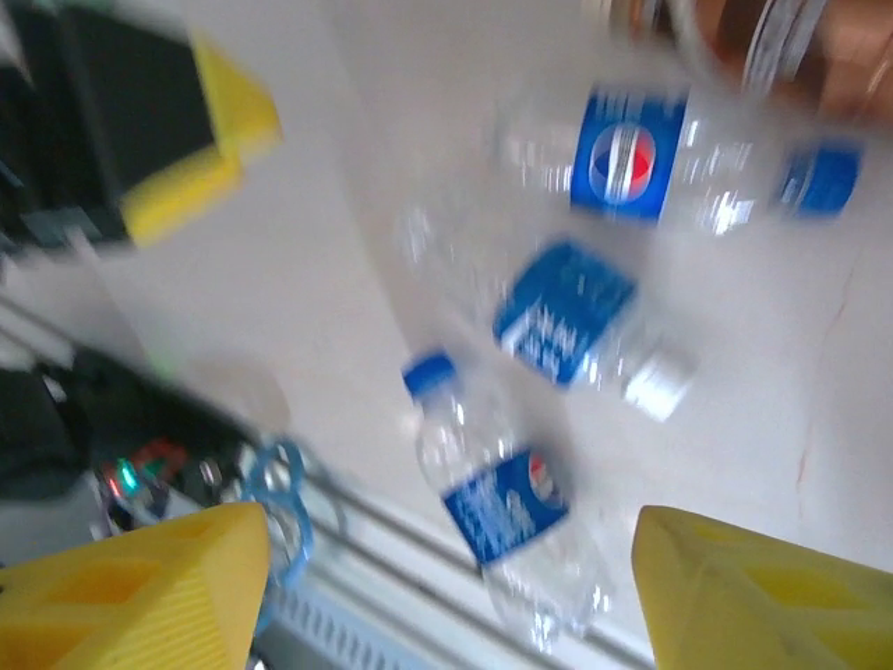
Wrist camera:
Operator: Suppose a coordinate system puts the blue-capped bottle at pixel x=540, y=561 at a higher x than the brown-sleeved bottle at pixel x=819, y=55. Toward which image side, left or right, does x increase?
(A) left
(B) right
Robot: A
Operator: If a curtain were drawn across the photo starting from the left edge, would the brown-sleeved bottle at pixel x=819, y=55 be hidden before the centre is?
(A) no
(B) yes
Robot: A
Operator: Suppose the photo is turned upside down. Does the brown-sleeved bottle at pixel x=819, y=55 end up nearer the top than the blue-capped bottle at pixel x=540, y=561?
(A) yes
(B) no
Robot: B
